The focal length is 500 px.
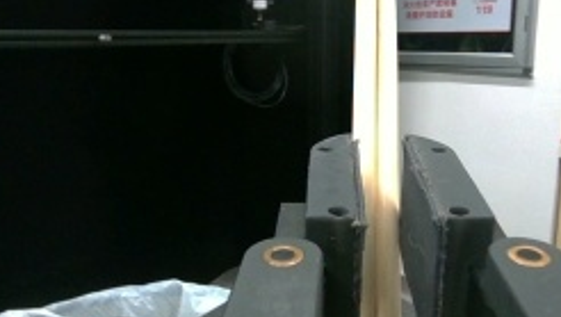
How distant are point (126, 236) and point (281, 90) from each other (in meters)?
0.70

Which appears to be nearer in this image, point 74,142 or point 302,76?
point 74,142

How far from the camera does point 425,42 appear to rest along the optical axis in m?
1.68

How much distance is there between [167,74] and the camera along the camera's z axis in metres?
1.50

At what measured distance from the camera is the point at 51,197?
4.505ft

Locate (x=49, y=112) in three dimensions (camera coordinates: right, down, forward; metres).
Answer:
(-0.581, -0.117, 1.324)

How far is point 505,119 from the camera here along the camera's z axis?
1.52 m

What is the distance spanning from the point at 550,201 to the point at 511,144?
21.2 cm

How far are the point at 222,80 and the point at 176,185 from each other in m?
0.36

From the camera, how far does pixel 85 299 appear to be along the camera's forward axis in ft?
1.13

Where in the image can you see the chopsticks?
(375, 44)

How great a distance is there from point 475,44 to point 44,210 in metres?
1.35

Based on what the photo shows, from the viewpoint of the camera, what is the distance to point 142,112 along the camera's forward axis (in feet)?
4.85

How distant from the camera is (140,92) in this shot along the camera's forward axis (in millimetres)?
1458

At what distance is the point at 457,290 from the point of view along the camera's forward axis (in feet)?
0.26

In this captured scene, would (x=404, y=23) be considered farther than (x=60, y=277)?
Yes

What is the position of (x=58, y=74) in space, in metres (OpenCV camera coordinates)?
(-0.555, -0.214, 1.312)

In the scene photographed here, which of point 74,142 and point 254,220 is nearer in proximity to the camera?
point 74,142
